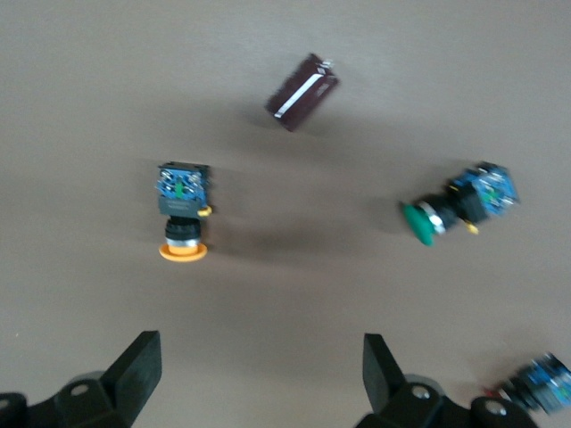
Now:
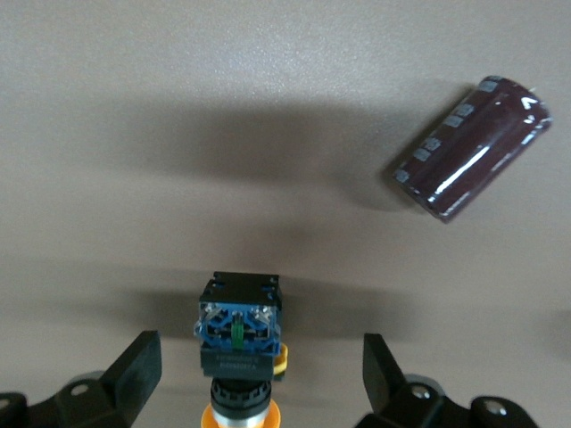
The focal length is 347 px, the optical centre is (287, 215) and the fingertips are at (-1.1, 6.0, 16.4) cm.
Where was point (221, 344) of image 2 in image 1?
[169, 194]
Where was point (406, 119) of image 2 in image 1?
[277, 75]
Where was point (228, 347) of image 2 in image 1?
[173, 196]
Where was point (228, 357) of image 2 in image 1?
[173, 201]
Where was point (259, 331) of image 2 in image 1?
[190, 187]
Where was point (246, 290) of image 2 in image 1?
[186, 167]
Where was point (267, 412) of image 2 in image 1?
[197, 241]
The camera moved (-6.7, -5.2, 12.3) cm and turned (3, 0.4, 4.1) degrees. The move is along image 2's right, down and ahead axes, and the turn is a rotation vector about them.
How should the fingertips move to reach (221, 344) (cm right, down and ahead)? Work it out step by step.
Same point in image 1: (169, 194)
Lens distortion: small
Corrected for the turn = (169, 194) rotated by (-3, -0.4, -4.1) degrees = (166, 221)
Parallax in y = 221 - 344 = -123 px
Pixels from centre = 221 - 215 = 6 px
Depth = (focal length * move down - pixels from centre * move ahead) / parallax = (347 * (-5.2) - 6 * 12.3) / (-123) = (-1804.4 - 73.8) / (-123) = -1878.2 / (-123) = 15.3 cm
Right of the camera = (x - centre x) * depth / focal length = (221 - 287) * 15.3 / 347 = -2.9 cm
Down from the camera = (y - centre y) * depth / focal length = (344 - 215) * 15.3 / 347 = 5.7 cm
From the fingertips = (right, down, depth) - fingertips = (-2.9, 5.7, 15.3) - (-1.1, 6.0, 16.4) = (-1.8, -0.3, -1.1) cm
Would closing now pinch that exact spot? yes
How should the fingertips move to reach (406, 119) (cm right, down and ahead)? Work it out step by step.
Same point in image 1: (277, 75)
Lens distortion: small
Corrected for the turn = (277, 75) rotated by (-3, -0.4, -4.1) degrees = (266, 97)
Parallax in x = 266 - 406 = -140 px
Pixels from centre = 266 - 287 = -21 px
Depth = (focal length * move right - pixels from centre * move ahead) / parallax = (347 * (-6.7) - (-21) * 12.3) / (-140) = (-2324.9 - (-258.3)) / (-140) = -2066.6 / (-140) = 14.8 cm
Right of the camera = (x - centre x) * depth / focal length = (406 - 287) * 14.8 / 347 = 5.1 cm
Down from the camera = (y - centre y) * depth / focal length = (119 - 215) * 14.8 / 347 = -4.1 cm
From the fingertips = (right, down, depth) - fingertips = (5.1, -4.1, 14.8) - (-1.1, 6.0, 16.4) = (6.2, -10.1, -1.6) cm
Would closing now pinch that exact spot? no
